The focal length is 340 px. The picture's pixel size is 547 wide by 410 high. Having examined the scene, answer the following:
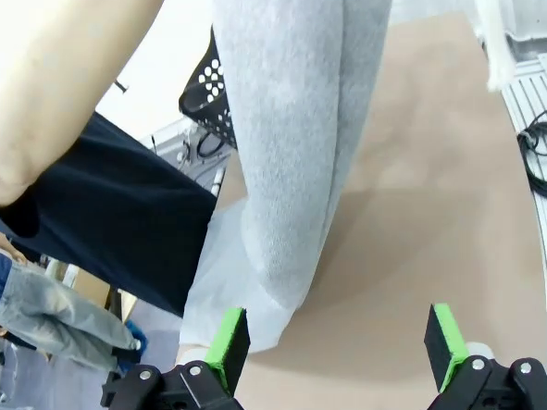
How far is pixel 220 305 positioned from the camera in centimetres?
56.6

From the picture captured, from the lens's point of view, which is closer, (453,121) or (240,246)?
(453,121)

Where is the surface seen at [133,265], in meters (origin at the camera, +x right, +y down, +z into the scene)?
(-0.256, 0.110, 0.571)

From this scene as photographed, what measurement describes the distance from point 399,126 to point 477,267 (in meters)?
0.28

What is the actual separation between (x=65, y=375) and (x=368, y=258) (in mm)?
3019

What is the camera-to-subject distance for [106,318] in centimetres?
180.2

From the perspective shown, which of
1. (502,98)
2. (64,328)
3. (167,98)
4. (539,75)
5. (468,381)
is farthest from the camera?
(64,328)

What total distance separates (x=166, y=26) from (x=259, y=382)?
6.680 ft

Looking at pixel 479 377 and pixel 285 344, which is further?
pixel 285 344

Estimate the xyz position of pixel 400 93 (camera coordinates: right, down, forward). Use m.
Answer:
(0.238, -0.209, 0.576)

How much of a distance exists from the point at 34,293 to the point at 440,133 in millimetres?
1959

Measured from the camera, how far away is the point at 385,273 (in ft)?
1.43

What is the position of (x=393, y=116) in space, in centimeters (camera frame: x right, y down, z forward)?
(21.5, -15.9, 55.9)

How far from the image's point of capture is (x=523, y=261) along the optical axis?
0.33m

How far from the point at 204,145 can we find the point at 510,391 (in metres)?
2.56

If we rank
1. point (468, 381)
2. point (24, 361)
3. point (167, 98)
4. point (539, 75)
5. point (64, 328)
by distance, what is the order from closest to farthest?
point (468, 381) → point (539, 75) → point (167, 98) → point (64, 328) → point (24, 361)

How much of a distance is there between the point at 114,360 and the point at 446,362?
2300 millimetres

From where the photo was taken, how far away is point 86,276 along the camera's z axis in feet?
7.22

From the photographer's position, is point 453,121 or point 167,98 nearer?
point 453,121

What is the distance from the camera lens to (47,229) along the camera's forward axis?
1.504ft

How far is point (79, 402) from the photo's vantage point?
1.99m

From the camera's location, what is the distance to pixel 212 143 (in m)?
2.45

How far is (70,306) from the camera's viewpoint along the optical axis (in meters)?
1.63
